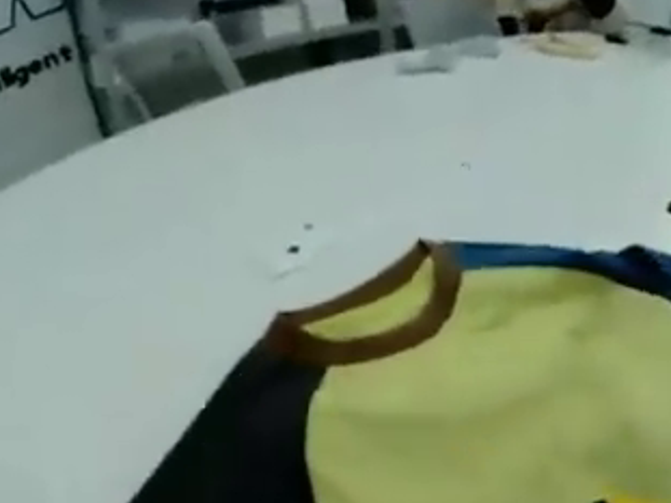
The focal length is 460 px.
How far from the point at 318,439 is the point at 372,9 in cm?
270.1

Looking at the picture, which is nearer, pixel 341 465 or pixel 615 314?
pixel 341 465

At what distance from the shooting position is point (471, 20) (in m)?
1.280

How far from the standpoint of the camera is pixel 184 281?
0.350m

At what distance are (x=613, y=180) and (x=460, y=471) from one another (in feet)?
1.292

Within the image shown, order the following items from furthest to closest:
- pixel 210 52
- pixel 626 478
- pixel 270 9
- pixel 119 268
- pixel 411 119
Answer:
pixel 270 9 > pixel 210 52 > pixel 411 119 > pixel 119 268 > pixel 626 478

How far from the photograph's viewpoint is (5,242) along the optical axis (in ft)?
1.561

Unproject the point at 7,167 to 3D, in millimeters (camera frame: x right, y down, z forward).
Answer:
(-1650, -480, 1876)

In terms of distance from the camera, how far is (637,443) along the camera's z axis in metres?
0.142

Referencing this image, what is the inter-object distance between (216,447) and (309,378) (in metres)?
0.065

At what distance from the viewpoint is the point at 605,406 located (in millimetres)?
168

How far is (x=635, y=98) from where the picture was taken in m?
0.725

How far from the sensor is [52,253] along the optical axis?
42.4cm

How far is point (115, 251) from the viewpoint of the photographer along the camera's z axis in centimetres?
40.7

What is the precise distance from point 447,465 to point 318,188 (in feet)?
1.044

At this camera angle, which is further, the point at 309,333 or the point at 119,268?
the point at 119,268

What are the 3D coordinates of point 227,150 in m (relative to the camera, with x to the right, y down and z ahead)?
(-0.143, -0.138, 0.597)

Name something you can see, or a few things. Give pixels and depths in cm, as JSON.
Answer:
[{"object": "white table", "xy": [115, 240], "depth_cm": 42.5}, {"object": "garment", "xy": [482, 456], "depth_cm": 18.6}]
